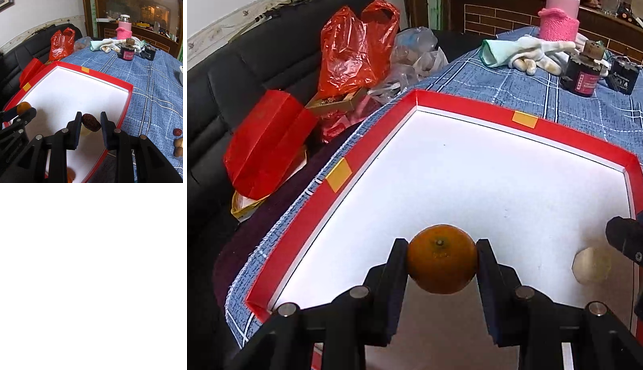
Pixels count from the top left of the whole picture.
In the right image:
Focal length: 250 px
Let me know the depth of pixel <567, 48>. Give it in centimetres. around 31.0 cm
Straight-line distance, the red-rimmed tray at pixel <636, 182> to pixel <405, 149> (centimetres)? around 23.6 cm
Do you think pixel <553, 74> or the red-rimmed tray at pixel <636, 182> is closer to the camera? the red-rimmed tray at pixel <636, 182>
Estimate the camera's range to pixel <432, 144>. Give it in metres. around 0.238 m
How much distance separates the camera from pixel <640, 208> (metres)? around 0.153 m
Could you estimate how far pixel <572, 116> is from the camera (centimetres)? around 26.7 cm
